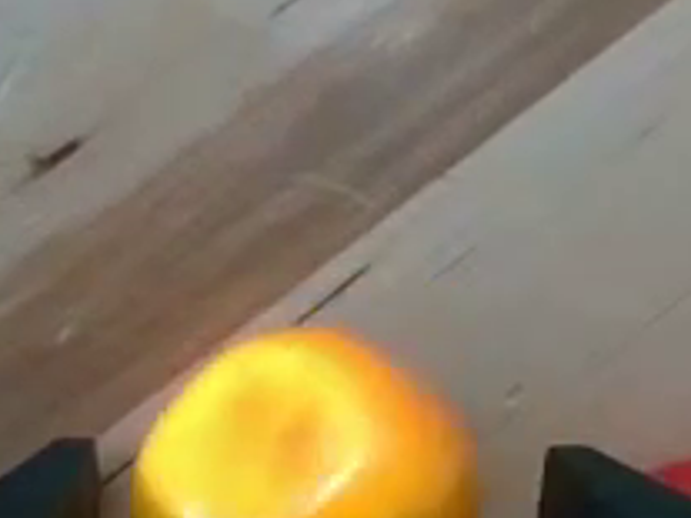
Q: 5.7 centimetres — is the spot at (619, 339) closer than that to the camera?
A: no
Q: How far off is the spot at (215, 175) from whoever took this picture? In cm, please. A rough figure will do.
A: 11 centimetres
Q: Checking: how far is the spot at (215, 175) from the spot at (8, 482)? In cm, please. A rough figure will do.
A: 4 centimetres
